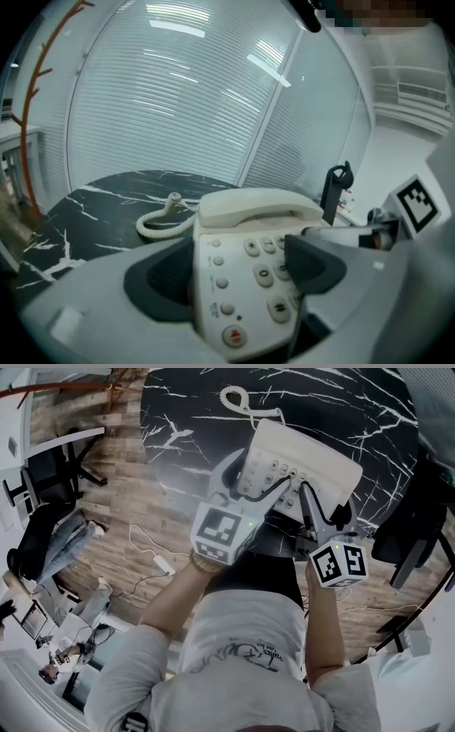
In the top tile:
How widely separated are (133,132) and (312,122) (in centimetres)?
115.3

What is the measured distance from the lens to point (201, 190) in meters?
0.429

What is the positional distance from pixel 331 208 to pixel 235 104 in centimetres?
87.3

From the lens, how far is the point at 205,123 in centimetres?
52.8

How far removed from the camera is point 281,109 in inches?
23.11

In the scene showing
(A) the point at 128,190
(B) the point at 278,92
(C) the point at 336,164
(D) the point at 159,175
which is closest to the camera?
(A) the point at 128,190

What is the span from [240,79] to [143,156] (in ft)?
2.065

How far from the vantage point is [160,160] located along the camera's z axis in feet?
1.737

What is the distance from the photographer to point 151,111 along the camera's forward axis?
1.419 ft

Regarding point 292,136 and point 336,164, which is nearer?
point 292,136

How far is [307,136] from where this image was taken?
72.4 centimetres

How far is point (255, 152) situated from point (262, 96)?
33.2 cm

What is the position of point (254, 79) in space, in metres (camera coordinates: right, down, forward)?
(0.141, -0.561, 0.490)

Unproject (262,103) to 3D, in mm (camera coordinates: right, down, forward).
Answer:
(192, -449, 553)

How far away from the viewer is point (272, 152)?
2.268 feet

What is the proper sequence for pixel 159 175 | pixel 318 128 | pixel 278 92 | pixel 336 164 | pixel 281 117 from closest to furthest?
pixel 159 175 → pixel 278 92 → pixel 281 117 → pixel 318 128 → pixel 336 164

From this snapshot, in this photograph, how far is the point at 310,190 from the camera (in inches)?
39.19

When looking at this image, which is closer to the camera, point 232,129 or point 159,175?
point 159,175

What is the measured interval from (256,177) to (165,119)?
0.617m

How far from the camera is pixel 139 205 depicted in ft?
0.779

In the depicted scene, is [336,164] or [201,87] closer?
[201,87]

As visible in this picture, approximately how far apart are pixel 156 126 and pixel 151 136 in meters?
0.052

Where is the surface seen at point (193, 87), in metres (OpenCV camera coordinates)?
(-0.166, -0.450, 0.443)
